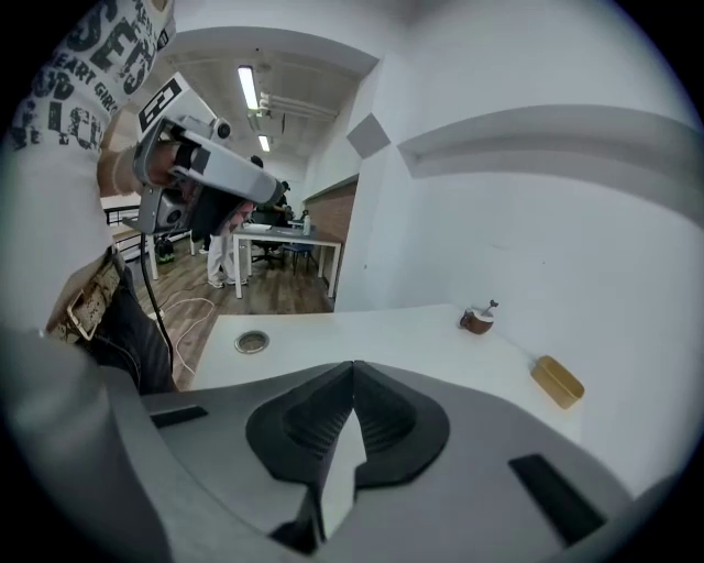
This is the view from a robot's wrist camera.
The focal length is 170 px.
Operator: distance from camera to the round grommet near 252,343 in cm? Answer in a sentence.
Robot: The z-distance from the camera to the round grommet near 252,343 is 28.4 centimeters.
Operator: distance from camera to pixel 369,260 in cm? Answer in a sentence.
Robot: The z-distance from the camera to pixel 369,260 is 101.6 centimeters.
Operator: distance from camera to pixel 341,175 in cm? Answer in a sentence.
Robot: The z-distance from the camera to pixel 341,175 is 177.9 centimeters.
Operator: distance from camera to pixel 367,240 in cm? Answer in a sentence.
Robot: The z-distance from the camera to pixel 367,240 is 101.3 centimeters.
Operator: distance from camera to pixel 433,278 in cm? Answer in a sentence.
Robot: The z-distance from the camera to pixel 433,278 is 78.8 centimeters.
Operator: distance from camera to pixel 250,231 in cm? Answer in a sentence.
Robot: The z-distance from the camera to pixel 250,231 is 155.5 centimeters.
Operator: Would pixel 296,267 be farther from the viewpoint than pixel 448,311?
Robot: Yes.
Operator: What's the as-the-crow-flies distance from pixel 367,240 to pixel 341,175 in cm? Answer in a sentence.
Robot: The segment joining pixel 367,240 and pixel 341,175 has a length of 128.0 centimeters.
